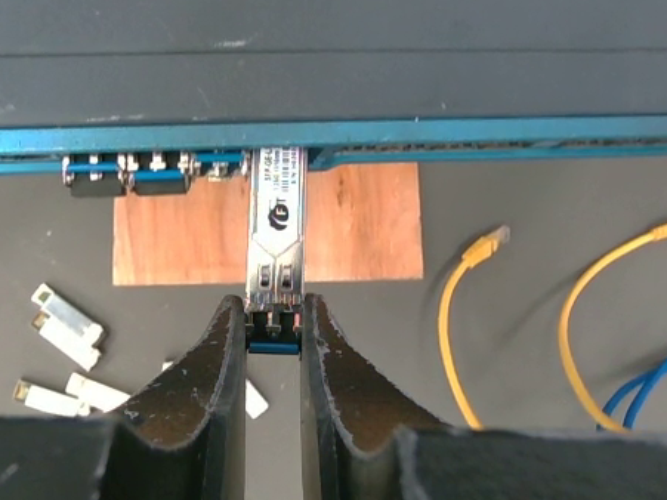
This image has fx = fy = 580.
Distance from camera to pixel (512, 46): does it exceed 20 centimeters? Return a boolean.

False

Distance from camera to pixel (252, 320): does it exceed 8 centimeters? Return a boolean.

True

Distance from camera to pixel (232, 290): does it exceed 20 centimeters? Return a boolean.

True

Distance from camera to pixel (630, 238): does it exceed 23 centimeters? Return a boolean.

True

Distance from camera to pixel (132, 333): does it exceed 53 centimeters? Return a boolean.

False

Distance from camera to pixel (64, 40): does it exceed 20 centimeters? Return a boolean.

False

